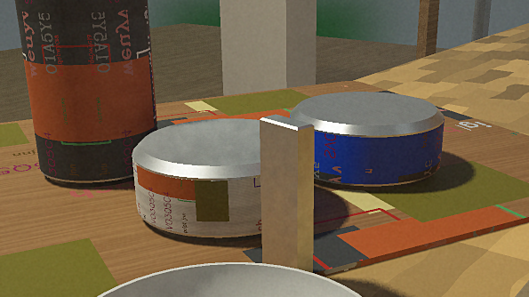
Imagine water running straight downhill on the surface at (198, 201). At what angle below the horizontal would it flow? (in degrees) 90
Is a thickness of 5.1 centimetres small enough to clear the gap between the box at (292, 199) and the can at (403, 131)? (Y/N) Y.
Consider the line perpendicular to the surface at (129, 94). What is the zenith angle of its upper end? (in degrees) 90
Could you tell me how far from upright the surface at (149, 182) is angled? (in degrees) 0
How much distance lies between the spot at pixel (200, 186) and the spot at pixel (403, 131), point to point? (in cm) 11.5
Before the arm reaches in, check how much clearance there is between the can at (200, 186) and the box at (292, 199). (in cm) 2.5
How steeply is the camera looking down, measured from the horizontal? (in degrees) 17
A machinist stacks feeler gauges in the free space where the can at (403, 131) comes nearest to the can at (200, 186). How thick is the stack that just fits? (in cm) 1.1
